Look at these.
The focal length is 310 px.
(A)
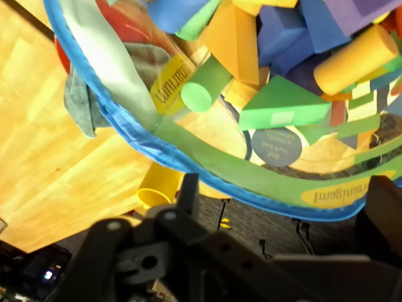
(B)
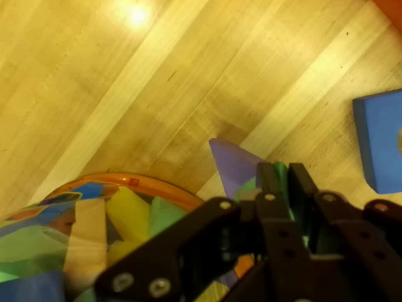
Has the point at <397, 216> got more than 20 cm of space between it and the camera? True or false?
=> false
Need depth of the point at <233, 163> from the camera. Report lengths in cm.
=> 25 cm
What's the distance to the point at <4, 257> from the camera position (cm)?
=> 18 cm
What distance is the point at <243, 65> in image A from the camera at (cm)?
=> 33 cm
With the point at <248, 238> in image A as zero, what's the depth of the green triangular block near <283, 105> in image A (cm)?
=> -306 cm
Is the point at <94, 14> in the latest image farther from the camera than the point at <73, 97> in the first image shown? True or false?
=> false
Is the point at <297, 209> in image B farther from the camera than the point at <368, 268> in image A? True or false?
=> true
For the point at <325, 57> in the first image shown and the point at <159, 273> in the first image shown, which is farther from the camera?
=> the point at <325, 57> in the first image shown
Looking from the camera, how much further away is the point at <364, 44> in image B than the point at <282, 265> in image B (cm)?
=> 17 cm
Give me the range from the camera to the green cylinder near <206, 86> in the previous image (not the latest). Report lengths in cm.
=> 35 cm
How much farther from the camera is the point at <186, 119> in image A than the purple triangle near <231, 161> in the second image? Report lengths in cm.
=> 11 cm
